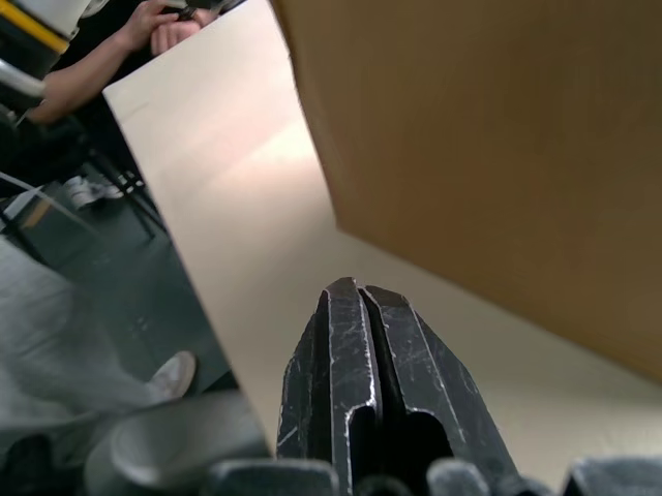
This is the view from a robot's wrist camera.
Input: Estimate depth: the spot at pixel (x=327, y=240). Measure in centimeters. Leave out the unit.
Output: 24.5
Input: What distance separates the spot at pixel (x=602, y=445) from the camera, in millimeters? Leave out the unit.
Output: 147
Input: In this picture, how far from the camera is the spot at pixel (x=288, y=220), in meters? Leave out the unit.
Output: 0.266
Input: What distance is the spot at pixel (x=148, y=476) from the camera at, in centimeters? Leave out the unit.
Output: 32.8
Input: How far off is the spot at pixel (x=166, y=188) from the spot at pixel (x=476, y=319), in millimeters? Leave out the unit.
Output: 263
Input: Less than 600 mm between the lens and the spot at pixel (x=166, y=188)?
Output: Yes.
